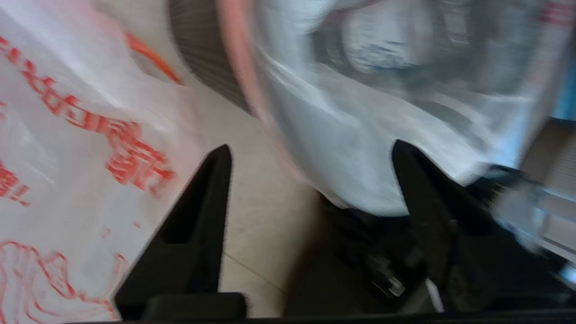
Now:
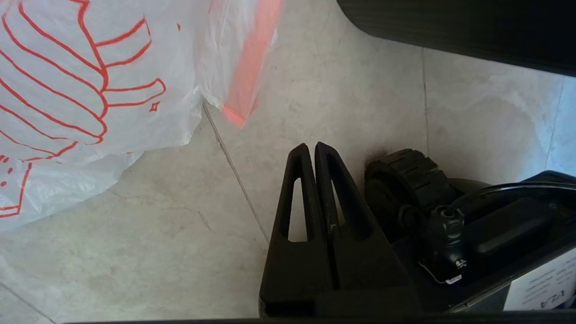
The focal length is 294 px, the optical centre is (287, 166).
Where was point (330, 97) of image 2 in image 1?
[268, 161]
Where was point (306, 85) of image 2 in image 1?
[245, 163]
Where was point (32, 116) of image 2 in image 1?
out of view
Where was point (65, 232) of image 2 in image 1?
out of view
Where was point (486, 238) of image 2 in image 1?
[408, 252]
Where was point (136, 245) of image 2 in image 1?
out of view
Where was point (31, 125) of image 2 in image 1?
out of view
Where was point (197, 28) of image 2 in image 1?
[152, 220]
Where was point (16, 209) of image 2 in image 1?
out of view
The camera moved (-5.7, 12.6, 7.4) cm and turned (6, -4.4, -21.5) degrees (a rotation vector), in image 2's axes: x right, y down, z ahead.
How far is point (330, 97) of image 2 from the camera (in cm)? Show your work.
Match in image 1: (268, 161)
Lens distortion: small
With the camera's turn undone = (268, 161) rotated by (-6, 4.4, 21.5) degrees = (288, 189)
Disparity in y = 189 - 97 = 92 px
Pixels from centre = 189 - 166 = 23 px
Depth = (focal length × move down - pixels from centre × move ahead) / disparity = (294 × 12.6 - 23 × 7.4) / 92 = (3704.4 - 170.2) / 92 = 3534.2 / 92 = 38.4 cm
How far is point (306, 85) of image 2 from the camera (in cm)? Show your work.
Match in image 1: (245, 163)
Lens distortion: small
With the camera's turn undone = (245, 163) rotated by (-6, 4.4, 21.5) degrees = (266, 182)
Disparity in y = 182 - 85 = 97 px
Pixels from centre = 182 - 166 = 16 px
Depth = (focal length × move down - pixels from centre × move ahead) / disparity = (294 × 12.6 - 16 × 7.4) / 97 = (3704.4 - 118.4) / 97 = 3586 / 97 = 37.0 cm
